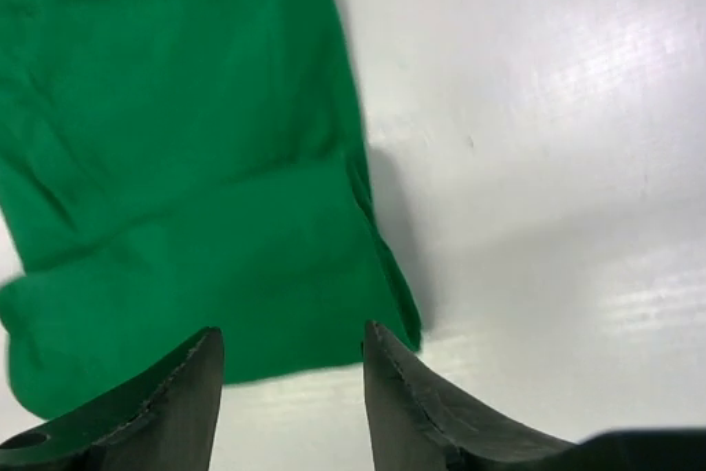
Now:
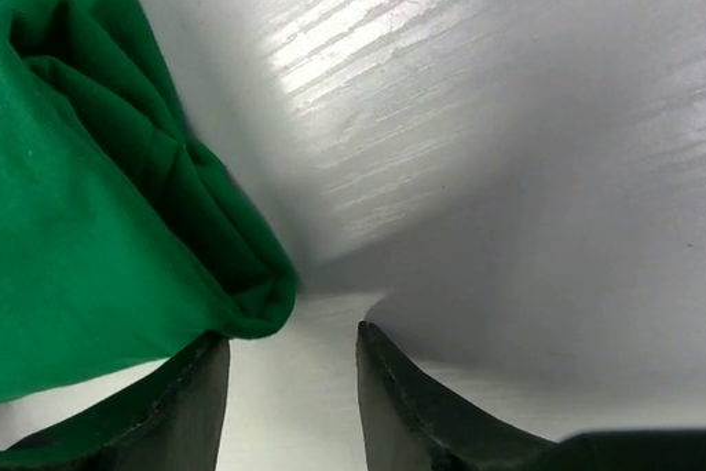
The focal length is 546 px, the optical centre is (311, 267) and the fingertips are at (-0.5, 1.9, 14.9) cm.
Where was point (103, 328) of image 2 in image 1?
[303, 345]
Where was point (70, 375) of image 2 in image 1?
[258, 376]
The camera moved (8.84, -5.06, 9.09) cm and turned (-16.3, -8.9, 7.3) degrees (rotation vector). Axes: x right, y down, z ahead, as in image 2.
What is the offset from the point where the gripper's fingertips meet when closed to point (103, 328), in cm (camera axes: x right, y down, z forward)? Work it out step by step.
Same point in image 1: (303, 345)
Lens distortion: small
With the camera's turn undone = (303, 345) rotated by (16.3, 8.9, -7.3) degrees = (389, 184)
Shift in x = 389 - 103 = 286 px
Pixels from centre = 389 - 311 = 78 px
Depth = (focal length · move right - pixels from centre · move ahead) / shift = (546 · 8.84 - 78 · 9.09) / 286 = (4826.64 - 709.02) / 286 = 4117.62 / 286 = 14.4 cm
Right of the camera = (x - centre x) · depth / focal length = (103 - 311) · 14.4 / 546 = -5.5 cm
Down from the camera = (y - centre y) · depth / focal length = (328 - 267) · 14.4 / 546 = 1.6 cm
Offset = (right, down, depth) - fingertips = (-5.5, 1.6, 14.4) - (-0.5, 1.9, 14.9) = (-5.0, -0.3, -0.5) cm
Would the fingertips close on that exact spot? maybe
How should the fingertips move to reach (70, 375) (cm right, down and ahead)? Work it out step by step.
Same point in image 1: (258, 376)
Lens distortion: small
With the camera's turn undone = (258, 376) rotated by (16.3, 8.9, -7.3) degrees = (348, 220)
Shift in x = 348 - 70 = 278 px
Pixels from centre = 348 - 311 = 37 px
Depth = (focal length · move right - pixels from centre · move ahead) / shift = (546 · 8.84 - 37 · 9.09) / 278 = (4826.64 - 336.33) / 278 = 4490.31 / 278 = 16.2 cm
Right of the camera = (x - centre x) · depth / focal length = (70 - 311) · 16.2 / 546 = -7.2 cm
Down from the camera = (y - centre y) · depth / focal length = (375 - 267) · 16.2 / 546 = 3.2 cm
Offset = (right, down, depth) - fingertips = (-7.2, 3.2, 16.2) - (-0.5, 1.9, 14.9) = (-6.7, 1.3, 1.3) cm
Would the fingertips close on that exact spot? no
